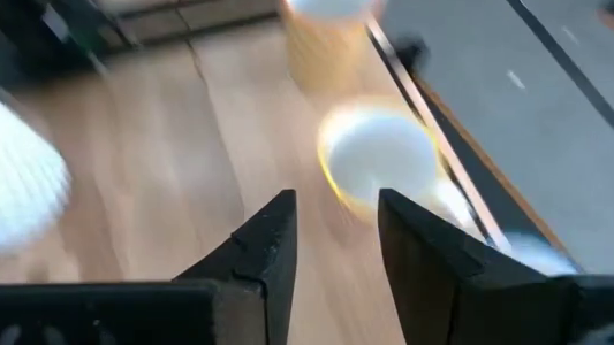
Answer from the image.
In a straight line, how far is the cream mug at 377,158 from the fingertips? Tell me briefly.
=> It's 0.185 meters.
